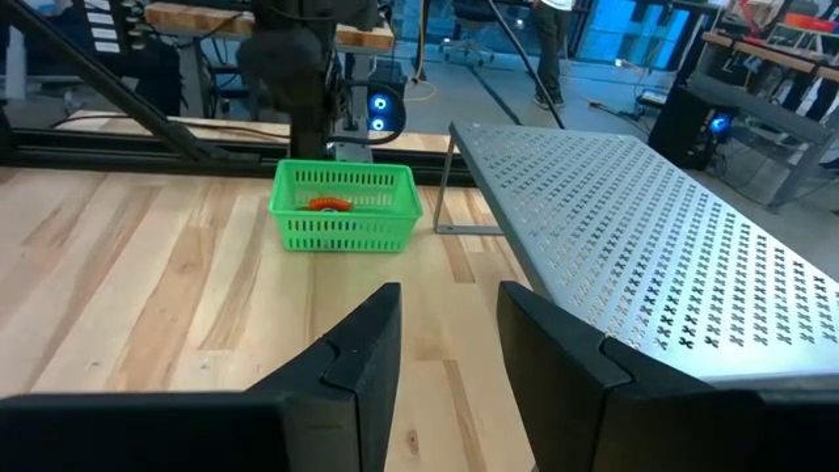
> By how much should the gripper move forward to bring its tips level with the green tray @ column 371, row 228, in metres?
0.320 metres
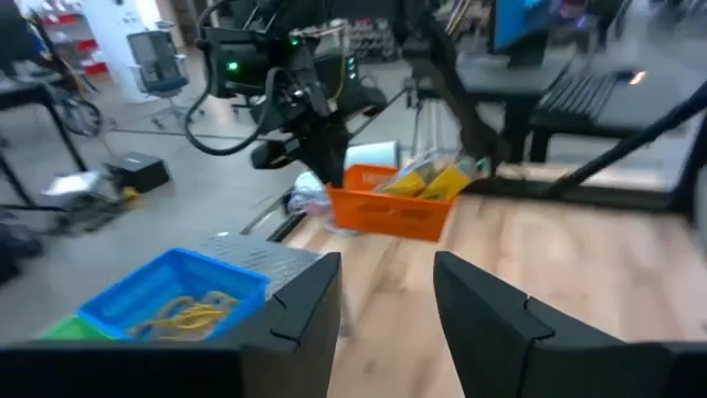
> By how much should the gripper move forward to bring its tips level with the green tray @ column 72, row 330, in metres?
0.180 metres
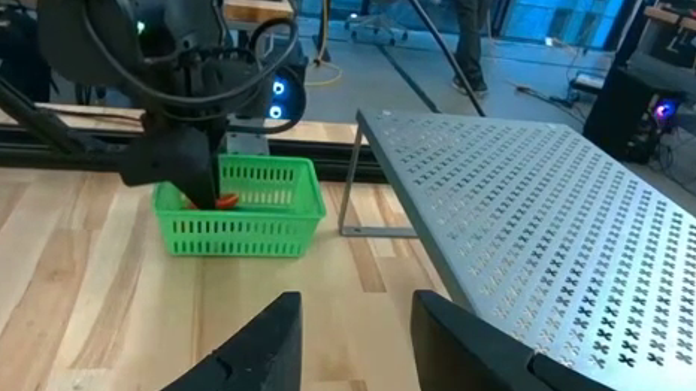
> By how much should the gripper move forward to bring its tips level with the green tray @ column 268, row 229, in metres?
0.319 metres
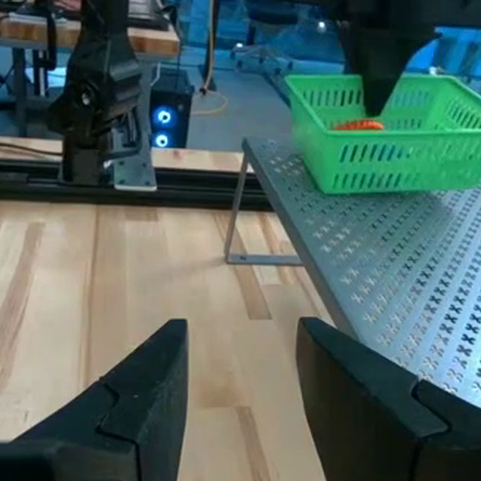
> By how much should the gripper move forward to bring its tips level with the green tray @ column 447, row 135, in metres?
0.260 metres
